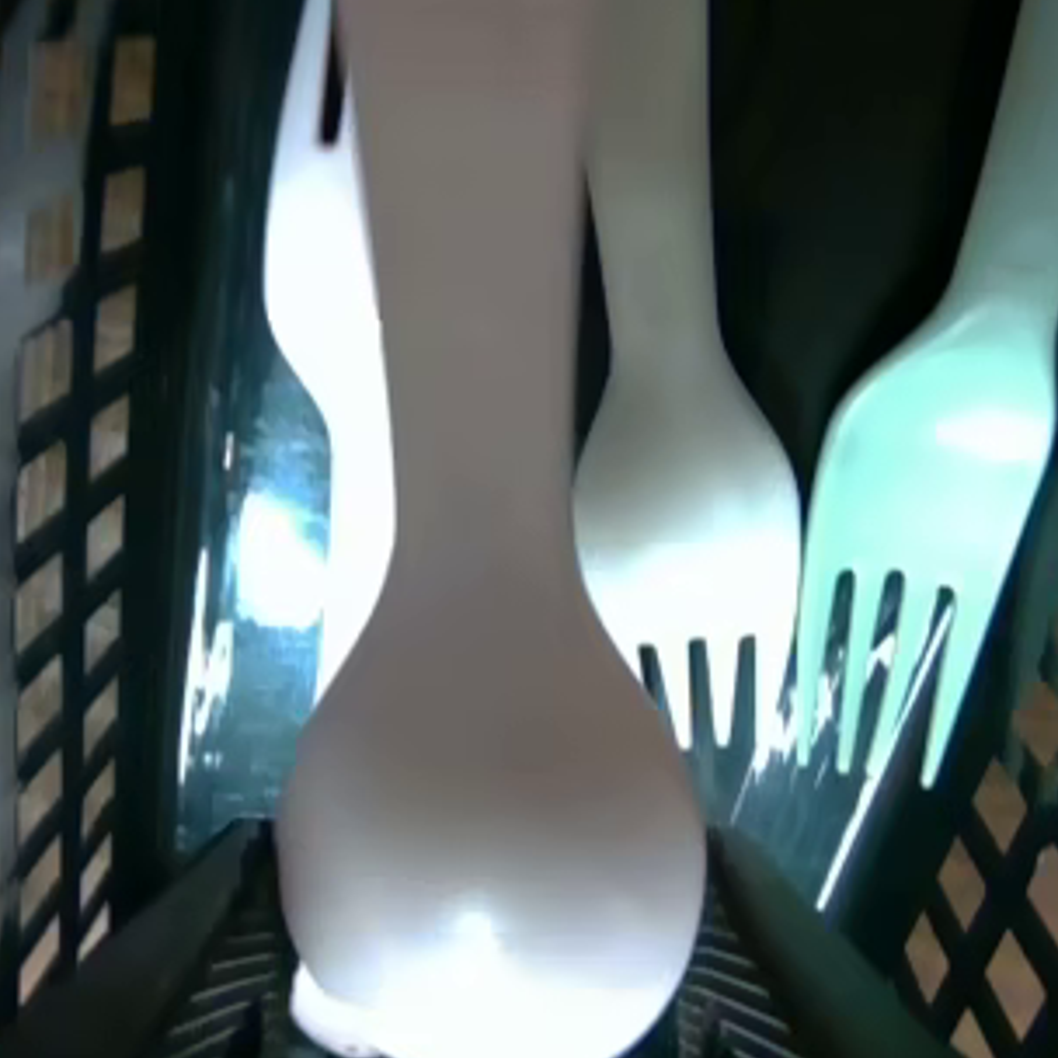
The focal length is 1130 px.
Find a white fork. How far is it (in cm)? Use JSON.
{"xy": [325, 321], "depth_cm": 11.8}
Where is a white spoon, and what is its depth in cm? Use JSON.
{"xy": [495, 843], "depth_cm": 8.3}
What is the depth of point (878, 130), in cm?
12.1
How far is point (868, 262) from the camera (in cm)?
12.6
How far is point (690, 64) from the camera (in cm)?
11.5
